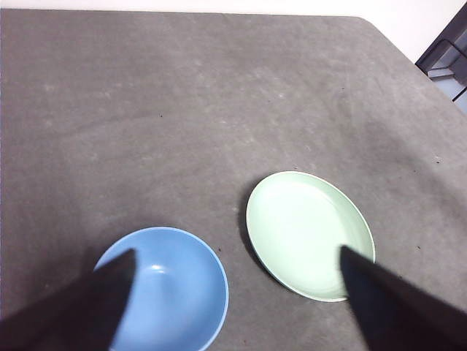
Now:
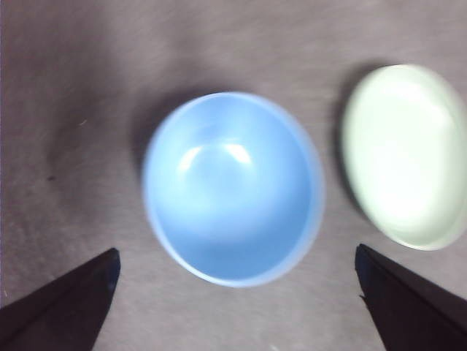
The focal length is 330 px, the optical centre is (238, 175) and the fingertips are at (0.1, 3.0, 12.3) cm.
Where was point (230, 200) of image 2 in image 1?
[166, 309]
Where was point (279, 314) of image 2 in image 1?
out of view
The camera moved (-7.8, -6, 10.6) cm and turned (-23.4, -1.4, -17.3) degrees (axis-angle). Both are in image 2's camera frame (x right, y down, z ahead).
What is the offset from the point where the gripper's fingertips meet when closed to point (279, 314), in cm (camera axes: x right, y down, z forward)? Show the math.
Same point in image 1: out of view, so can't triangulate
Depth by eye: about 30.0 cm
Right of the camera: about 3.6 cm
Down from the camera: about 12.4 cm
From the fingertips = (right, down, depth) - fingertips = (3.6, 12.4, 30.0) - (0.1, 3.0, 12.3) = (3.5, 9.4, 17.7) cm
Would closing now pinch that exact spot? no
